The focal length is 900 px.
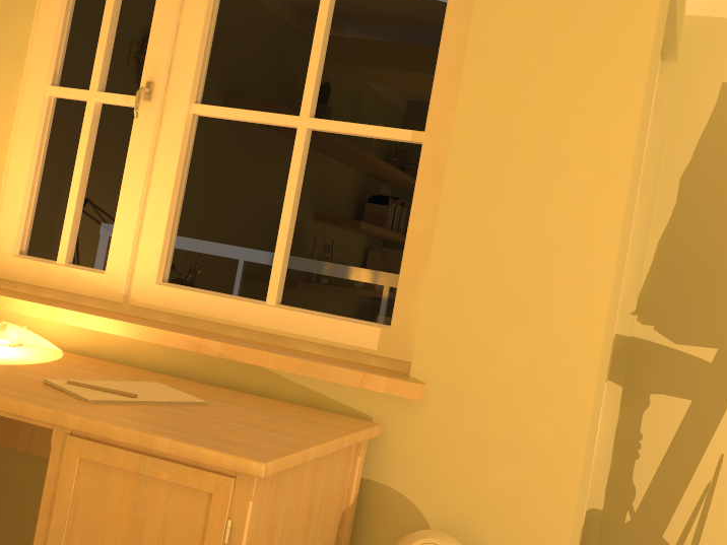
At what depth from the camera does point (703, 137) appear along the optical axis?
134 inches

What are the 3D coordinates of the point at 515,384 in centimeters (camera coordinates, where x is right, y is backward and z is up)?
(37, -220, -27)

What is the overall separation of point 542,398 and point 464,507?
0.34 m

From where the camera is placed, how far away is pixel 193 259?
270 centimetres

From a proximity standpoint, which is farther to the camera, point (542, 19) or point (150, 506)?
point (542, 19)

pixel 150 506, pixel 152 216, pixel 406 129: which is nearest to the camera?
pixel 150 506

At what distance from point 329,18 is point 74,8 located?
0.88m

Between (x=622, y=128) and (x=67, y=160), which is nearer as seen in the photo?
(x=622, y=128)

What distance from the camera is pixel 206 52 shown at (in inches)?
107

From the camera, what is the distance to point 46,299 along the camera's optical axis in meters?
2.78

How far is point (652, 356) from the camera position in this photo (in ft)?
11.2

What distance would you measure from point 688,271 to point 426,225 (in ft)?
4.76

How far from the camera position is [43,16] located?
9.50 ft

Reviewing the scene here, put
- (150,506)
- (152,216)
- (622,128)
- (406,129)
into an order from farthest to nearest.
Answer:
(152,216) → (406,129) → (622,128) → (150,506)

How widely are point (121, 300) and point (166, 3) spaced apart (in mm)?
911

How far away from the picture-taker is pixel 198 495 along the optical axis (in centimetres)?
171

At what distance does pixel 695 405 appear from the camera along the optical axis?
3.37 m

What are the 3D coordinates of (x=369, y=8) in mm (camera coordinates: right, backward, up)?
(16, -2555, 755)

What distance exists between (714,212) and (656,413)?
80 centimetres

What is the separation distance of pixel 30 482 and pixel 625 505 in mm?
2126

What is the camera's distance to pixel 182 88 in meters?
2.71

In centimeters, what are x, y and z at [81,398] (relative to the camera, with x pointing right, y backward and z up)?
(-59, -194, -27)

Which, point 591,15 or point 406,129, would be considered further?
point 406,129
